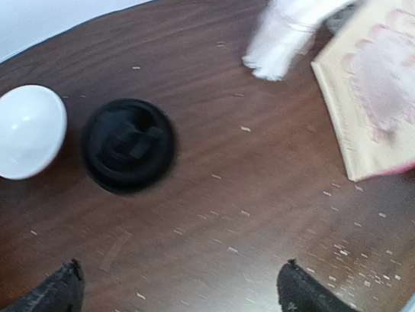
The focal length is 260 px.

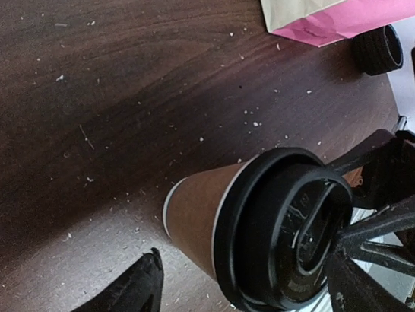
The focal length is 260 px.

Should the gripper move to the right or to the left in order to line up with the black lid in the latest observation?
right

